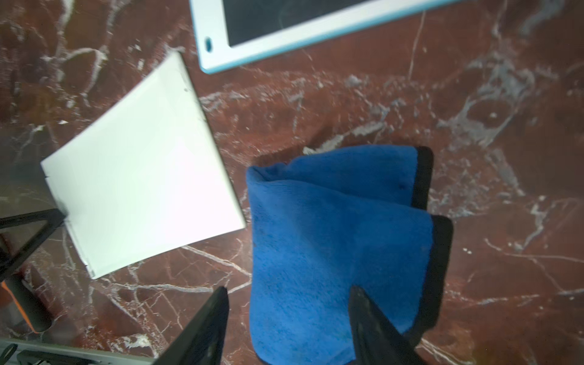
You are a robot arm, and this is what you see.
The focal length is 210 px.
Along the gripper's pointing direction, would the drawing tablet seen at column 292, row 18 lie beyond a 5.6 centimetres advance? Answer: Yes.
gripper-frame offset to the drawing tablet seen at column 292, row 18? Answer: 0.2 centimetres right; 11.8 centimetres up; 11.4 centimetres forward.
